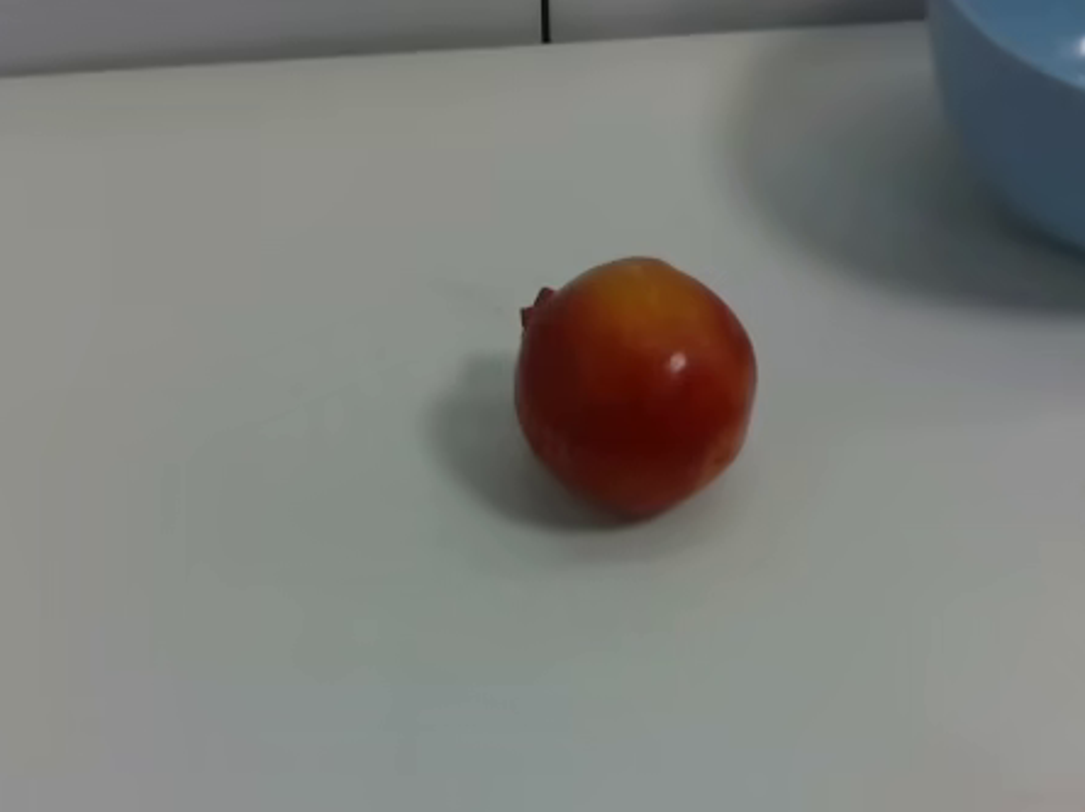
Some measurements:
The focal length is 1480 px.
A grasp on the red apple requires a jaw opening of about 71 mm.
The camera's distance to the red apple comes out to 425 mm.
